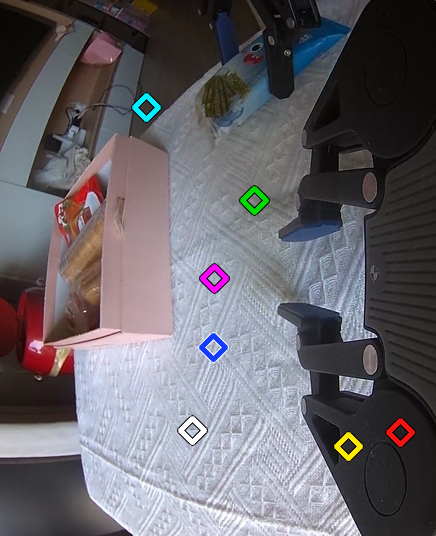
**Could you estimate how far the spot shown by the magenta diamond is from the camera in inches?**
8.8 in

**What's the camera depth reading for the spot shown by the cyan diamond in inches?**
66.6 in

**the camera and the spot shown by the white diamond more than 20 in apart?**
Nope

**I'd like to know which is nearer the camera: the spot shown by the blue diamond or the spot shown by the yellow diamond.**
The spot shown by the yellow diamond

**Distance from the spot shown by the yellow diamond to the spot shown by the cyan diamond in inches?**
80.2 in

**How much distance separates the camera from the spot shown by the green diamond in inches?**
8.3 in

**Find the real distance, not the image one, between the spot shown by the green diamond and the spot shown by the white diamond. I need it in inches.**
7.3 in

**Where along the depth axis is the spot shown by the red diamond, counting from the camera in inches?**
1.8 in

